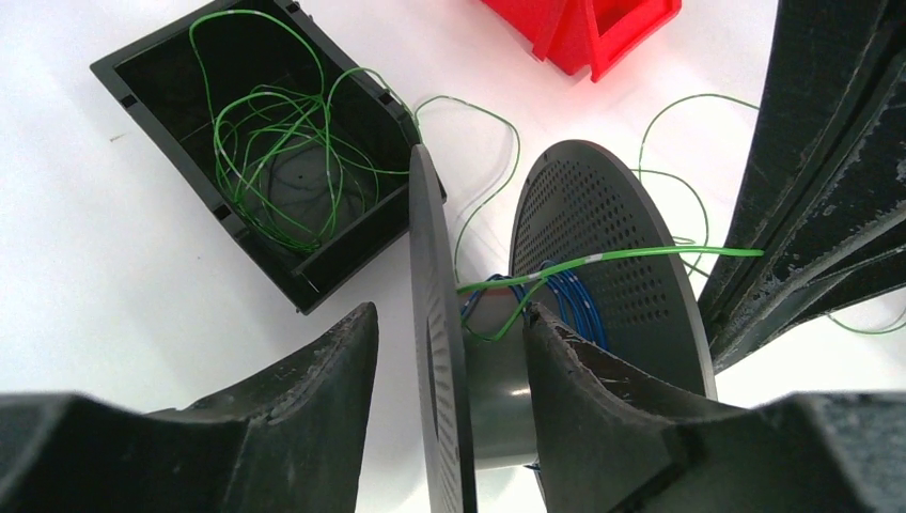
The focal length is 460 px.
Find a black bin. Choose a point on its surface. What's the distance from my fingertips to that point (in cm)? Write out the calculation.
Where the fingertips would meet: at (450, 312), depth: about 14.9 cm
Black bin: at (255, 59), depth: about 32.4 cm
Forward = object depth - fingertip depth = 32.4 - 14.9 = 17.5 cm
Right of the fingertips: about -14.0 cm
Down from the fingertips: about -15.9 cm
Straight-line distance = sqrt(forward^2 + right^2 + down^2) = sqrt(17.5^2 + (-14.0)^2 + (-15.9)^2) = 27.5 cm
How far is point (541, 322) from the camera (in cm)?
12.2
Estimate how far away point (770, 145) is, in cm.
10.5
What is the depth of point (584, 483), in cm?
7.7
